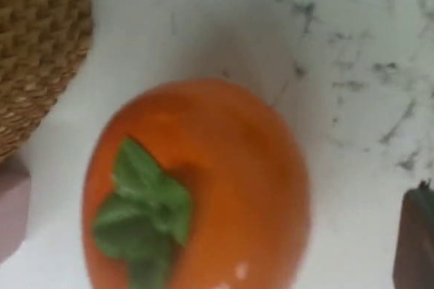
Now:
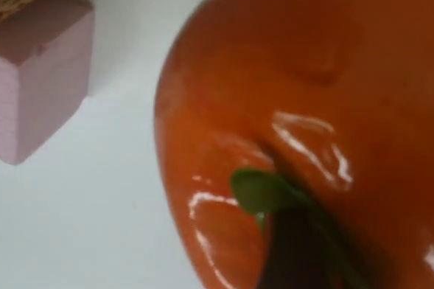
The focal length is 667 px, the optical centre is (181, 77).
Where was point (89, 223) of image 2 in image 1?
out of view
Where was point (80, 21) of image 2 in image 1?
[22, 184]
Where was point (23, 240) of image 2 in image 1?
out of view
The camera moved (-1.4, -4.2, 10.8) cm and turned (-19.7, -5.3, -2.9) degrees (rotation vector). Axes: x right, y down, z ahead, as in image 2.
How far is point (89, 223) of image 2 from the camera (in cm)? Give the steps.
Same point in image 1: out of view, so can't triangulate
Depth by eye: about 23.3 cm
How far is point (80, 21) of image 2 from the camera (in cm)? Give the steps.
Same point in image 1: (22, 184)
Lens distortion: small
Without the rotation = (22, 184) rotated by (19.7, 5.3, 2.9) degrees = (86, -54)
Parallax in y = -54 - 21 = -75 px
Pixels from centre = -54 - 77 = -131 px
Depth = (focal length * move down - pixels from centre * move ahead) / parallax = (667 * (-4.2) - (-131) * 10.8) / (-75) = (-2801.4 - (-1414.8)) / (-75) = -1386.6 / (-75) = 18.5 cm
